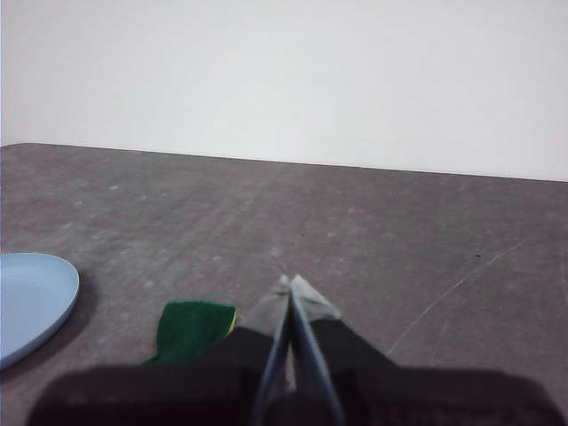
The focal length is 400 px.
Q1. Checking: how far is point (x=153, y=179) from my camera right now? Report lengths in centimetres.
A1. The depth is 75.3 centimetres.

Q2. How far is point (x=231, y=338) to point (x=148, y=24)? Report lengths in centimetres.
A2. My estimate is 84.1 centimetres.

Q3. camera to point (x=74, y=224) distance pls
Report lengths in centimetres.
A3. The depth is 60.0 centimetres.

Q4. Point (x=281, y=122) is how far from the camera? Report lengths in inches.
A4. That's 31.8 inches.

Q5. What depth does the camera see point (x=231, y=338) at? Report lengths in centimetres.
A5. Somewhere near 9.0 centimetres.

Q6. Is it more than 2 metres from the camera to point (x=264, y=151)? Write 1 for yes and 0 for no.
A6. 0

